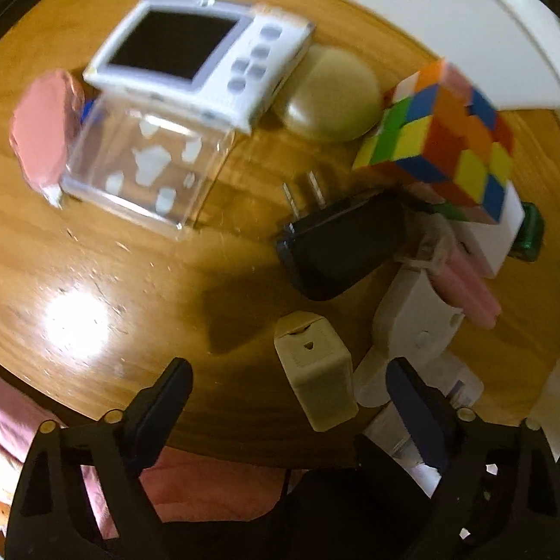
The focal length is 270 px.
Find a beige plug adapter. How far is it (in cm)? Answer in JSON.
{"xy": [315, 371], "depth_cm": 10.1}
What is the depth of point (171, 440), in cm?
14.8
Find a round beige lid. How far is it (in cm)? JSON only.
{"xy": [329, 97], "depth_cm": 9.9}
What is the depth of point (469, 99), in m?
0.076
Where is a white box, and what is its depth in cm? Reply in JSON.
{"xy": [495, 241], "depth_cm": 13.0}
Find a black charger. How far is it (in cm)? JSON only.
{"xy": [342, 245], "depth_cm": 11.6}
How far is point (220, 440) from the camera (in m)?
0.156
